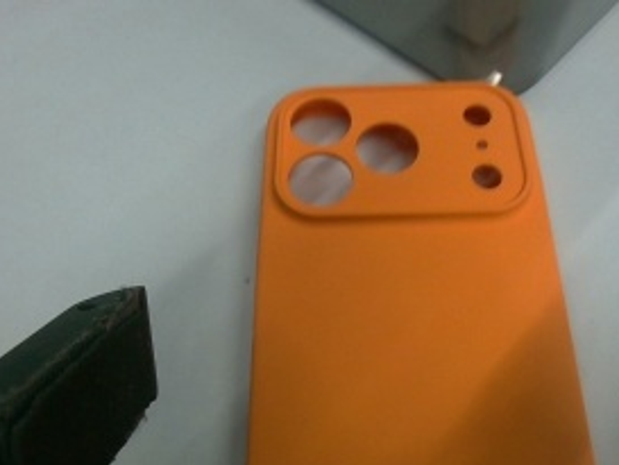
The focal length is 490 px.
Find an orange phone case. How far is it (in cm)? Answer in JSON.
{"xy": [420, 436], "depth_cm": 10.7}
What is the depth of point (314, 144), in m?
0.140
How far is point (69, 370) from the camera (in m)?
0.064
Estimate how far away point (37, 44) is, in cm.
17.2
